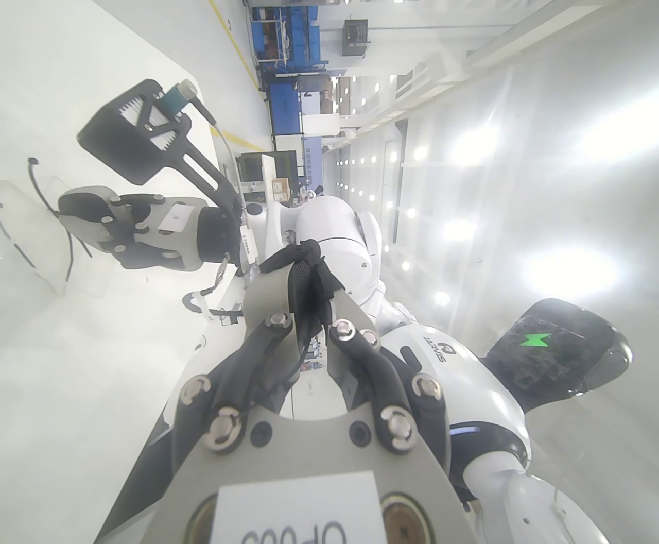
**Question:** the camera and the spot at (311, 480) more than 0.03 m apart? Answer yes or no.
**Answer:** Yes.

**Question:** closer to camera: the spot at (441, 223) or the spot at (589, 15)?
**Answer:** The spot at (589, 15), by the look of it.

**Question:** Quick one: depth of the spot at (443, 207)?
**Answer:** The spot at (443, 207) sits about 4.82 m away.

